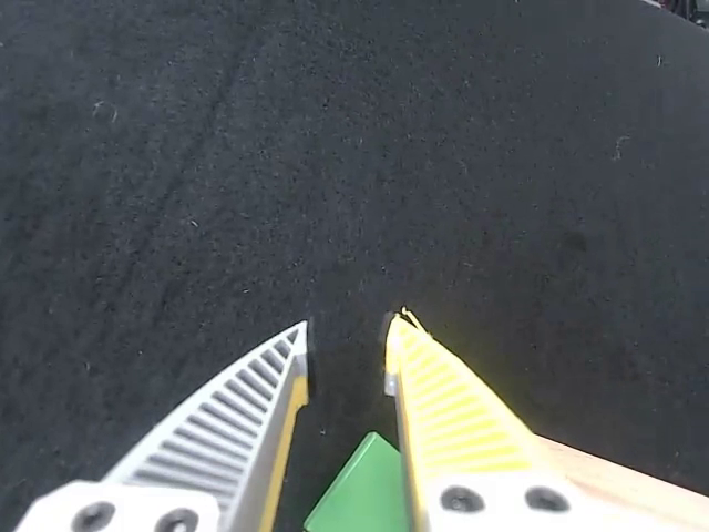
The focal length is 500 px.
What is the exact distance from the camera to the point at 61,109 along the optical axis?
0.606 ft

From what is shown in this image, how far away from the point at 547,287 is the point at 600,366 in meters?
0.036

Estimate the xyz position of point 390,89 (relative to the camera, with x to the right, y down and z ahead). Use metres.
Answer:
(0.021, -0.075, 0.222)

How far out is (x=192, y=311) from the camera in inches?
6.70

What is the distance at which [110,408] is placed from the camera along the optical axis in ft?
0.510

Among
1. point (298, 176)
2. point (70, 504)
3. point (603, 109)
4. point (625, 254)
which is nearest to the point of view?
point (70, 504)

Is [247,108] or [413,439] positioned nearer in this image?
[413,439]

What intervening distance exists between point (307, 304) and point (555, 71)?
172mm

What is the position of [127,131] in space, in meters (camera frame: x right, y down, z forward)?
(-0.079, -0.047, 0.188)

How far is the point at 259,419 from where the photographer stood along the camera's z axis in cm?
9.7

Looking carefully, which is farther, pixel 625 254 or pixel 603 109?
pixel 603 109

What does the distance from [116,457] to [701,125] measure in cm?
30.1

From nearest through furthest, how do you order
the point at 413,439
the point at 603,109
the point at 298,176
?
the point at 413,439
the point at 298,176
the point at 603,109

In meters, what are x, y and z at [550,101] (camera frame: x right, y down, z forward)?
(0.098, -0.075, 0.239)

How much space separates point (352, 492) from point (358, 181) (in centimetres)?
11.3

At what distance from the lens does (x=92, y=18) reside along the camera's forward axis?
0.658 ft

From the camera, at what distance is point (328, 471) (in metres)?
0.163

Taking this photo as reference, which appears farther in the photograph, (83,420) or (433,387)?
(83,420)

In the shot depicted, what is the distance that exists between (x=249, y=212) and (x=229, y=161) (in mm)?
22

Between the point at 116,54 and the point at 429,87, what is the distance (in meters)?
0.130

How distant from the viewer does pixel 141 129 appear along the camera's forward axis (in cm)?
18.9

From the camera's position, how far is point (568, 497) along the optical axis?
0.074 m

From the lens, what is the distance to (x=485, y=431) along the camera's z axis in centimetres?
9.3
